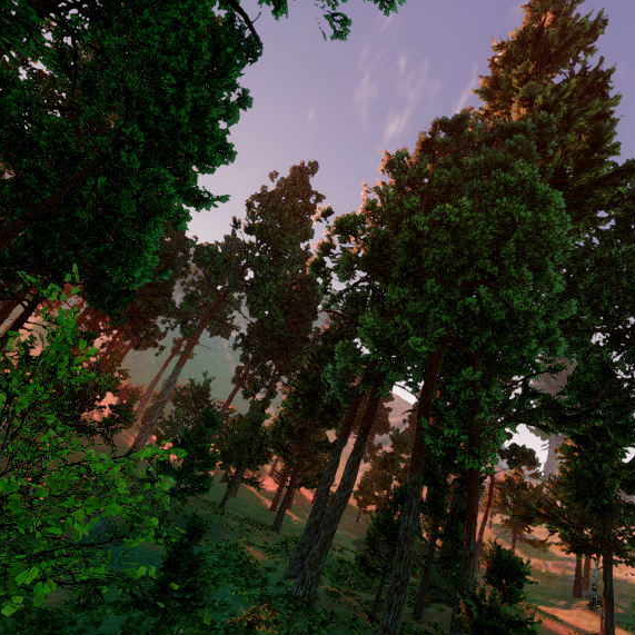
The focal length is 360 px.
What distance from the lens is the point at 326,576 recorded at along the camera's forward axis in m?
22.2

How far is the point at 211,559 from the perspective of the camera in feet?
66.0

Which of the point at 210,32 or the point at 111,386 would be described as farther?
the point at 111,386

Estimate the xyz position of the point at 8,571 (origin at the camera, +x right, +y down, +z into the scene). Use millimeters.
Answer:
(-4261, 3495, 4890)

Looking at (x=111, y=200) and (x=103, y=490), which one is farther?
(x=103, y=490)

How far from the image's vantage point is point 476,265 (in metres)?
18.9

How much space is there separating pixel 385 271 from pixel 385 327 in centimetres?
615

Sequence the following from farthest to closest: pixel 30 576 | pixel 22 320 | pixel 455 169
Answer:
1. pixel 455 169
2. pixel 22 320
3. pixel 30 576

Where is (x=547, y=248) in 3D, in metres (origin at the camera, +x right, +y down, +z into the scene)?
(11.88, -3.55, 18.38)

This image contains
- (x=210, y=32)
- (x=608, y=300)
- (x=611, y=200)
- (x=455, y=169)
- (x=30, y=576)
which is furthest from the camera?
(x=611, y=200)

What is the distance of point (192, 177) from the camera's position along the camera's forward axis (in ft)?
47.3

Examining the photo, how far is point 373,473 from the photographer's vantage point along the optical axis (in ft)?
191

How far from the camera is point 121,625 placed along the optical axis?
1259 centimetres

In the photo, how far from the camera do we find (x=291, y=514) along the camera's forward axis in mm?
44036

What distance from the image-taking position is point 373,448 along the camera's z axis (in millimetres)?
56416

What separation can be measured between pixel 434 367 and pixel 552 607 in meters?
29.9

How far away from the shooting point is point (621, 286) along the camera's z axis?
21614 millimetres

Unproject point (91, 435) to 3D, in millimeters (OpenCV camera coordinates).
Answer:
(-16495, 8618, 25960)

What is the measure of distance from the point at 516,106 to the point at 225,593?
42391 mm

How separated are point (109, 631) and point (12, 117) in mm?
17622

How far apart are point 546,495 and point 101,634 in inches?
2275

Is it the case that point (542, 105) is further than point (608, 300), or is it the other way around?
point (542, 105)

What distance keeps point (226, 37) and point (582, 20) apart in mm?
51231
